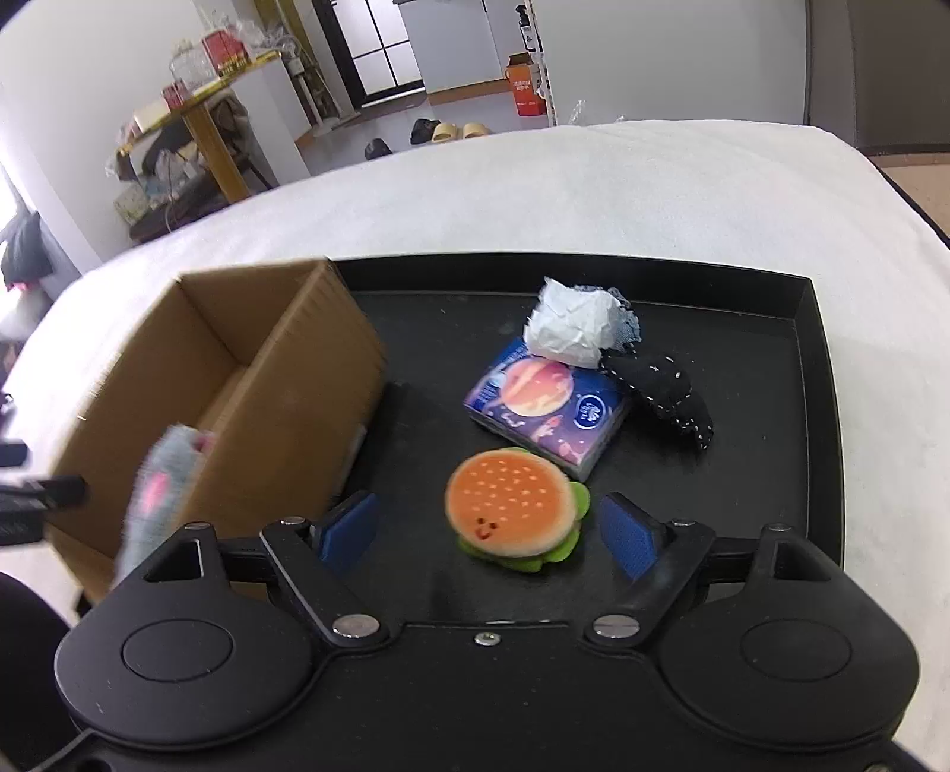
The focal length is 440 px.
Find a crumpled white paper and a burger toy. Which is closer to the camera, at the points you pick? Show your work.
Crumpled white paper: pixel (573, 326), depth ≈ 20.9 cm
Burger toy: pixel (514, 511), depth ≈ 17.5 cm
Comparison: 17.5 < 20.9
Closer: burger toy
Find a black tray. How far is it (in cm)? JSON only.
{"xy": [814, 415], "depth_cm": 18.0}
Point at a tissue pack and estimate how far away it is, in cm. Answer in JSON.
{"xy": [547, 409], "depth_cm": 21.2}
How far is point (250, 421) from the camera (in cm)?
16.2
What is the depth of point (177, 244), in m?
0.656
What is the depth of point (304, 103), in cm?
237.1
